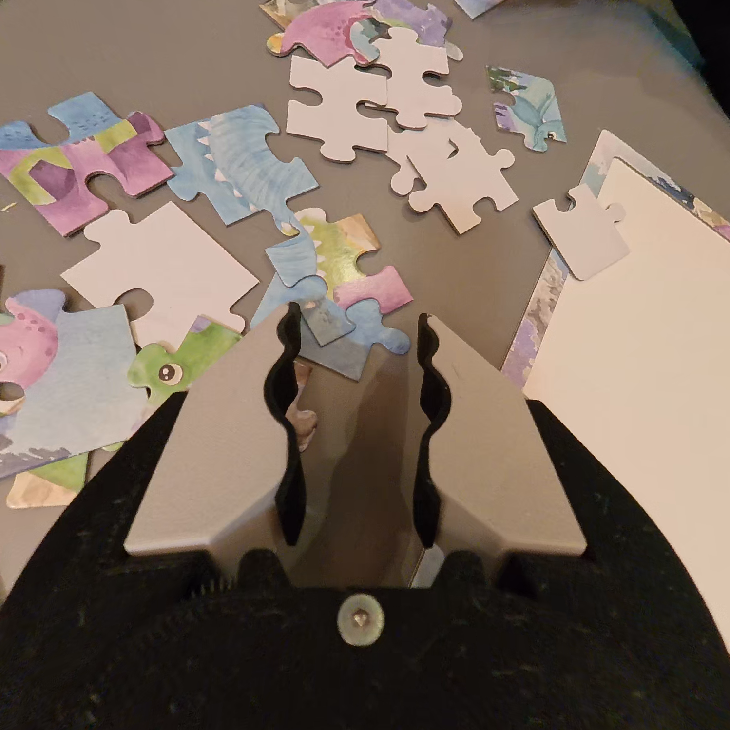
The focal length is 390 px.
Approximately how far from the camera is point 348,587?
0.138 m

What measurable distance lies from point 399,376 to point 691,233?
0.711 feet

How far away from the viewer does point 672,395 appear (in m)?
0.198

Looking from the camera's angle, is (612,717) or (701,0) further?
(701,0)

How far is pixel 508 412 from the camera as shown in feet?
0.291

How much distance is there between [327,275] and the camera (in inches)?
6.31

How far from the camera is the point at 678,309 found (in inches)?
8.48

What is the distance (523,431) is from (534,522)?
0.071 feet

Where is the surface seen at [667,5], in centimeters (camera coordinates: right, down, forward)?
(23.9, -28.3, 29.8)

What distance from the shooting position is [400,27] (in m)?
0.206

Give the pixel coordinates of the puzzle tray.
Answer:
(689,365)

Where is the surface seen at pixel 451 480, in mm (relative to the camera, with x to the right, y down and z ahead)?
(16, 21, 74)

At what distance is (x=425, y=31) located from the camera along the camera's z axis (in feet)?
0.694

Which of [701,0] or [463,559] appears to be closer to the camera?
[463,559]

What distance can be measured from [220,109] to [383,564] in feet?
0.638

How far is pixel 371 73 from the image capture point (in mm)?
192

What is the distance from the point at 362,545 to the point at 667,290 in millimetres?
214

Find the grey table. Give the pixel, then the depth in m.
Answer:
[183, 11], 0.171 m
